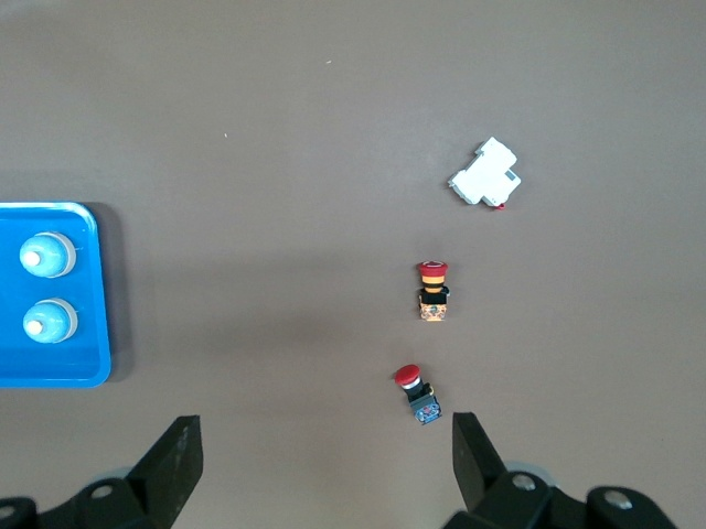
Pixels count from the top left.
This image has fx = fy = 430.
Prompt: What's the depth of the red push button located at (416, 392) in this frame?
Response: It's 23.4 in away.

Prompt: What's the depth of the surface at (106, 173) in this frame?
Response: It's 23.1 in away.

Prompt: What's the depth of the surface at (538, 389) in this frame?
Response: It's 24.1 in away.

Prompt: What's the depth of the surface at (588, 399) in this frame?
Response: It's 24.1 in away.

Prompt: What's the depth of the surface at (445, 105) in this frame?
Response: It's 21.8 in away.

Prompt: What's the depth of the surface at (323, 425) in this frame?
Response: It's 25.0 in away.

